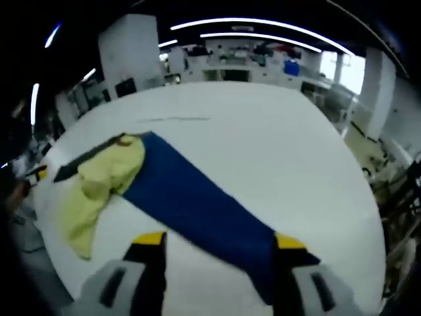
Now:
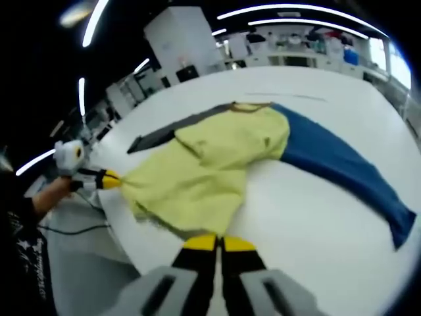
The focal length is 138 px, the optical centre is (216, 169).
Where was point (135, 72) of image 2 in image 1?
[83, 80]
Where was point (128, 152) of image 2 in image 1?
[54, 181]
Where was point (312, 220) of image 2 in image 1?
hidden
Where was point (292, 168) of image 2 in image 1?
[128, 206]
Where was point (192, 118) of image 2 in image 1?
[92, 151]
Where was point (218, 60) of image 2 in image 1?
[156, 74]
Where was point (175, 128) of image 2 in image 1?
[79, 162]
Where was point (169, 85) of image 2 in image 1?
[109, 98]
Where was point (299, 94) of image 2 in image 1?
[188, 116]
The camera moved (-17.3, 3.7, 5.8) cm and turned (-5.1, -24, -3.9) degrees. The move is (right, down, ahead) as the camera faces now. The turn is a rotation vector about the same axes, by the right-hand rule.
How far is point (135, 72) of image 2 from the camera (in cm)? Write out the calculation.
In image 1: (83, 80)
Lens distortion: too large to triangulate
Estimated depth ≈ 376.5 cm
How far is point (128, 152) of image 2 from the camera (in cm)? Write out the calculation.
In image 1: (54, 181)
Lens distortion: too large to triangulate
Estimated depth ≈ 45.5 cm
